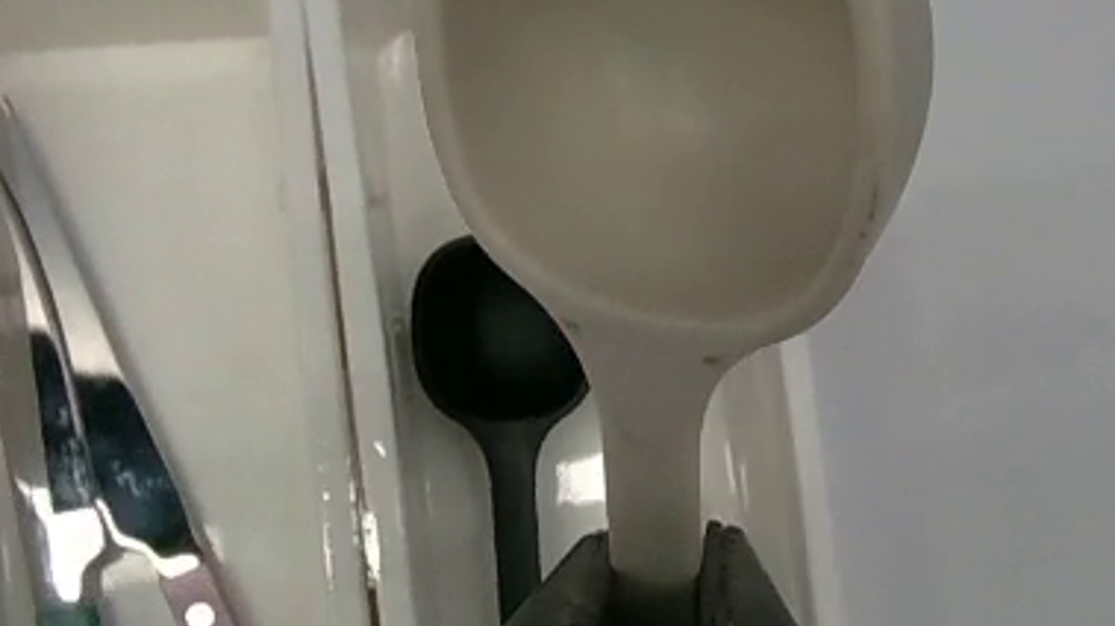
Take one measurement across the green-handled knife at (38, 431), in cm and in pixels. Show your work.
Real span ≈ 1.7 cm
Endpoints: (2, 438), (77, 424)
Apparent span = √((77 - 2)² + (438 - 424)²) = 76 px
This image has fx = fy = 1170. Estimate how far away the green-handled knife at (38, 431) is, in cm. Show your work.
Depth = focal length × real span / apparent span = 1170 × 1.7 / 76 = 26.2 cm
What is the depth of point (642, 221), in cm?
12.2
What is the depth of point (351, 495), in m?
0.234
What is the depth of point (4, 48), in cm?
27.3
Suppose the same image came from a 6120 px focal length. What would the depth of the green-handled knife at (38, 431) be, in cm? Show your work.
Depth = focal length × real span / apparent span = 6120 × 1.7 / 76 = 136.9 cm
